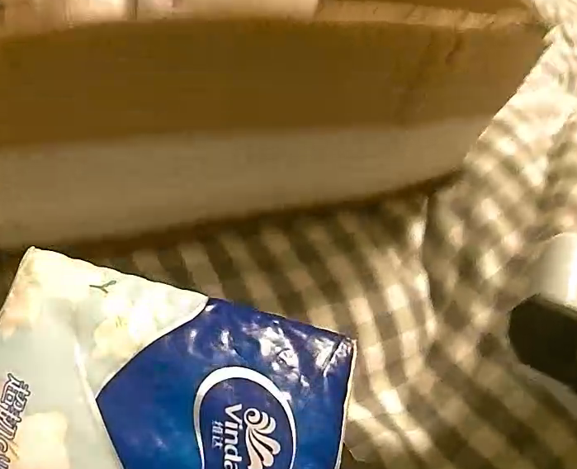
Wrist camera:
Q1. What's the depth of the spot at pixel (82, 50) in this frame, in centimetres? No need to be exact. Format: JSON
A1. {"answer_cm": 10}

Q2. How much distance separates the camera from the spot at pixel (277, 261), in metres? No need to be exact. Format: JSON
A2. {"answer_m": 0.21}

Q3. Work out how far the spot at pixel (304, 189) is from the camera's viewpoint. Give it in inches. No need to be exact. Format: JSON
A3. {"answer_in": 7}

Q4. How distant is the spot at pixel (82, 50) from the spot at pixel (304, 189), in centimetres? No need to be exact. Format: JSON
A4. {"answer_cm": 10}

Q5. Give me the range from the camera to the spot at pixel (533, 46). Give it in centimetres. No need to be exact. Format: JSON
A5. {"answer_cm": 17}

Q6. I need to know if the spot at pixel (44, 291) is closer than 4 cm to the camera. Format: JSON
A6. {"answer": false}

